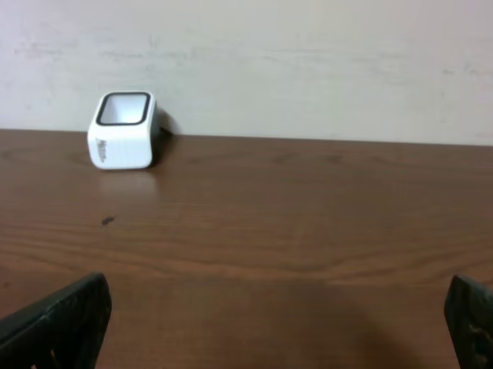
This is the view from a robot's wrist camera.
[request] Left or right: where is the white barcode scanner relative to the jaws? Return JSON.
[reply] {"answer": "left"}
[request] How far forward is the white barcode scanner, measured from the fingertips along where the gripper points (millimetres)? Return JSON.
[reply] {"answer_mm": 389}
